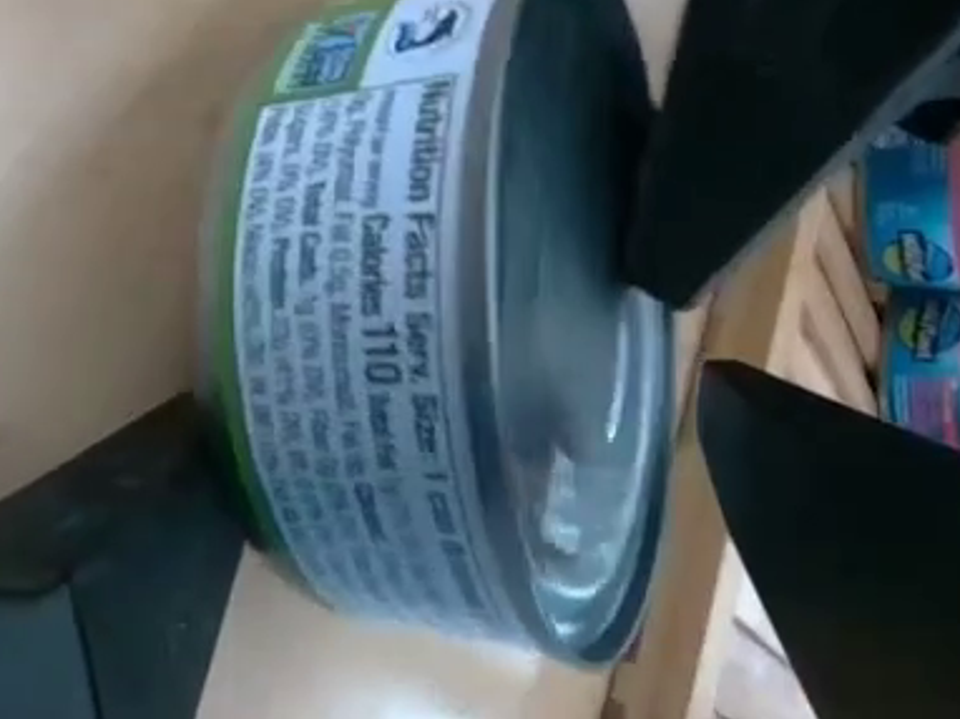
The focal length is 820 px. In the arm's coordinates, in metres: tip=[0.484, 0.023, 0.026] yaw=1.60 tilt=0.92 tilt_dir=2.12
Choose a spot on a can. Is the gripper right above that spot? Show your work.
Can: pixel (441, 355)
Going straight down, the gripper lands at: (474, 411)
Offset right in the image ≈ -0.031 m
Offset up in the image ≈ 0.009 m
Image right, in the arm's axes = (cos(yaw), sin(yaw)) = (cos(1.60), sin(1.60)) = (-0.029, 1.000)
Image up, in the arm's axes = (-sin(yaw), cos(yaw)) = (-1.000, -0.029)
Move = offset right * image right + offset up * image up = -0.031 * (-0.029, 1.000) + 0.009 * (-1.000, -0.029) = (-0.008, -0.031) m
Goal = tip + move = (0.484, 0.023) + (-0.008, -0.031) = (0.476, -0.008) m
Length of the move = sqrt((-0.008)^2 + (-0.031)^2) = 0.032 m
Lined up (within 0.02 m)? 0.032 >= 0.02, so no
